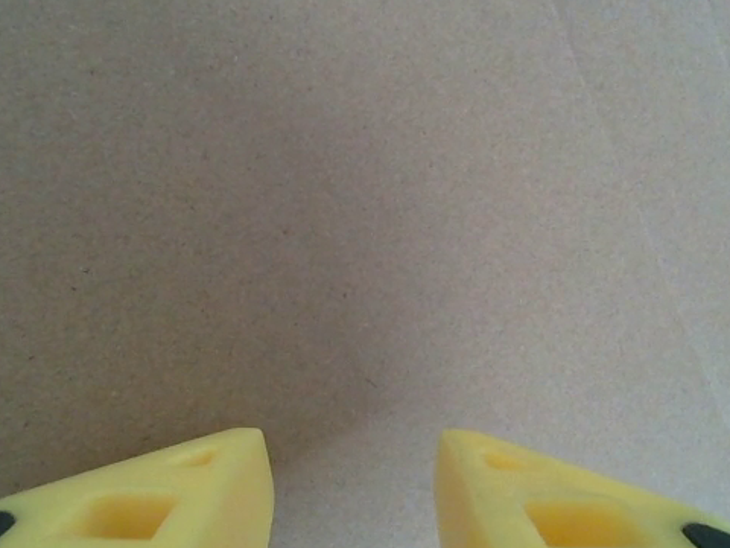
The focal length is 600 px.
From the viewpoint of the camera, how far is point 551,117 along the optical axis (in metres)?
0.119

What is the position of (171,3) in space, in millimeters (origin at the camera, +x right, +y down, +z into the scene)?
(-27, -37, 81)

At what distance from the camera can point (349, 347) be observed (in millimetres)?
99

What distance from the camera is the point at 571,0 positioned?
12.0 cm

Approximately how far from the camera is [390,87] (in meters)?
0.100

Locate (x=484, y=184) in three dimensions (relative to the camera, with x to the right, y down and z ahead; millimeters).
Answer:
(22, -17, 112)

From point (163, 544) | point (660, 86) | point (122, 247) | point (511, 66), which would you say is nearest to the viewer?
point (163, 544)

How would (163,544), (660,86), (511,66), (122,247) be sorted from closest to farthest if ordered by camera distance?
1. (163,544)
2. (122,247)
3. (511,66)
4. (660,86)

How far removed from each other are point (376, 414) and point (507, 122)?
5.9 cm

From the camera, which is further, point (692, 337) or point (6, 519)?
point (692, 337)

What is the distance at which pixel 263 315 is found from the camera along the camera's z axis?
9.1 centimetres

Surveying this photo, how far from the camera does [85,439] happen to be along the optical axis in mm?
79

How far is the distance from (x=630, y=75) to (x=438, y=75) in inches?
2.07

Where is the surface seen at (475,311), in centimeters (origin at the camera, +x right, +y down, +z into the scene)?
(2.1, 0.7, 11.3)

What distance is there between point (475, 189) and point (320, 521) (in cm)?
6.4

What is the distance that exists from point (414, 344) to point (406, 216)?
0.023 meters

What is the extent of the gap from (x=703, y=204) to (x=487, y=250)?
2.78 inches

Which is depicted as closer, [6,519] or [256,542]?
[6,519]

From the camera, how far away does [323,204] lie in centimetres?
9.5

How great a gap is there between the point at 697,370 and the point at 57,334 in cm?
14.6

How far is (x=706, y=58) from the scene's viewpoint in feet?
0.474

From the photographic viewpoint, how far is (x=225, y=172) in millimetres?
86

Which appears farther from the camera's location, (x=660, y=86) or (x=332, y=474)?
(x=660, y=86)
